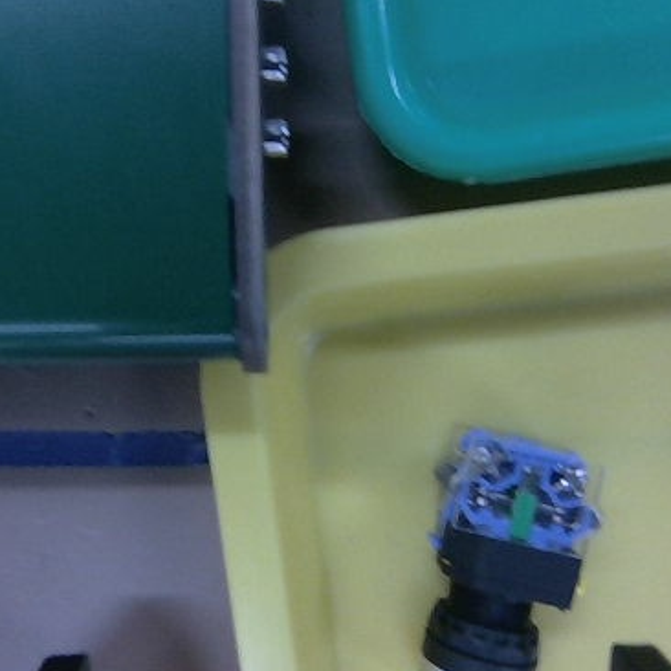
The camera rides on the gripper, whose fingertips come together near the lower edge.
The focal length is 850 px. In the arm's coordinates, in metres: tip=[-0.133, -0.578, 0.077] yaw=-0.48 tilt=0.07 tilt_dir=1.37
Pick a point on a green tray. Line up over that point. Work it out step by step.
Green tray: pixel (521, 52)
Where the gripper would land: (331, 560)
Gap right in the picture ≈ 0.053 m
Gap up in the picture ≈ 0.135 m
Picture right, in the arm's axes = (cos(yaw), sin(yaw)) = (cos(-0.48), sin(-0.48)) = (0.887, -0.462)
Picture up, in the arm's axes = (-sin(yaw), cos(yaw)) = (0.462, 0.887)
Move = gap right * picture right + gap up * picture up = 0.053 * (0.887, -0.462) + 0.135 * (0.462, 0.887) = (0.109, 0.095) m
New position = tip + move = (-0.133, -0.578) + (0.109, 0.095) = (-0.024, -0.483) m
Distance to move = sqrt(0.109^2 + 0.095^2) = 0.145 m
Lined up to begin with (within 0.02 m)? 0.145 >= 0.02, so no
